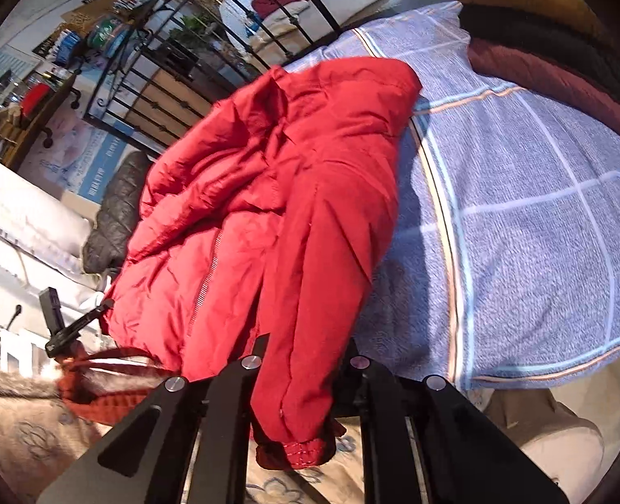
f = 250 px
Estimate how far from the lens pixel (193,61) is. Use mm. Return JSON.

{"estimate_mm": 1117}

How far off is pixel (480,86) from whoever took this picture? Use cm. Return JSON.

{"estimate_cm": 20.7}

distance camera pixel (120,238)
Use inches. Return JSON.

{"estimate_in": 22.3}

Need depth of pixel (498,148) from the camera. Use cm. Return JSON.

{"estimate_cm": 18.2}

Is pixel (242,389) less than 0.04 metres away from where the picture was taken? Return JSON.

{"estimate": false}

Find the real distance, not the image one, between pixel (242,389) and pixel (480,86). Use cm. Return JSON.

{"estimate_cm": 36.5}

